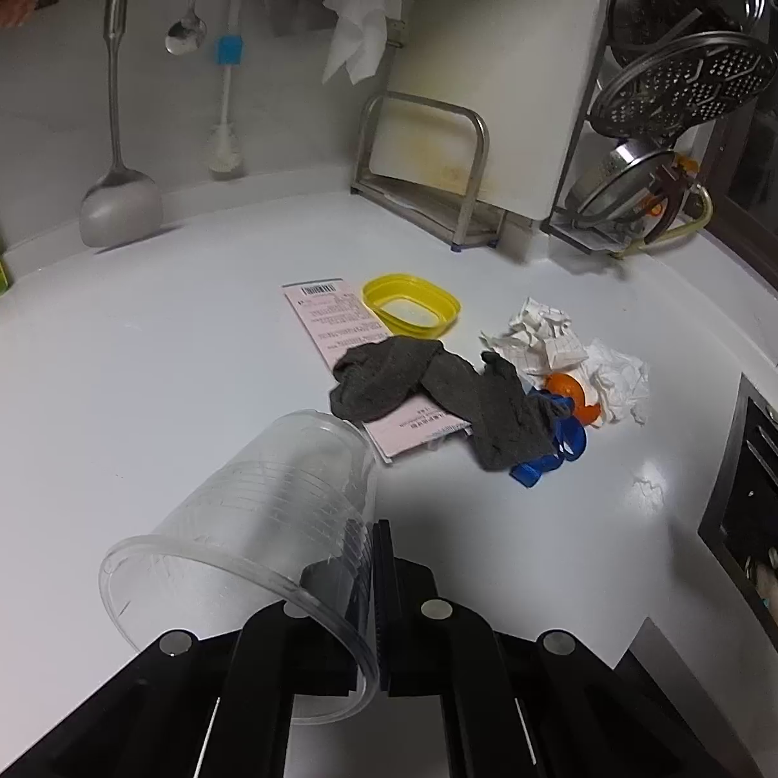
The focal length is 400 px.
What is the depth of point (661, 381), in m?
0.327
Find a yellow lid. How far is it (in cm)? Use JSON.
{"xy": [385, 289], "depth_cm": 31.5}
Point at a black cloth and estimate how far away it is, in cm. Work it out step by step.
Pixel: (514, 426)
Edge pixels: (341, 358), (554, 433)
Apparent size = sqrt((554 - 341)^2 + (433 - 358)^2) = 226 px
Real size ≈ 12.4 cm
Distance = focal length * real size / apparent size = 400 * 12.4 / 226 = 21.9 cm
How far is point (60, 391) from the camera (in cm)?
21.4
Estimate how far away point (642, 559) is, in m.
0.196
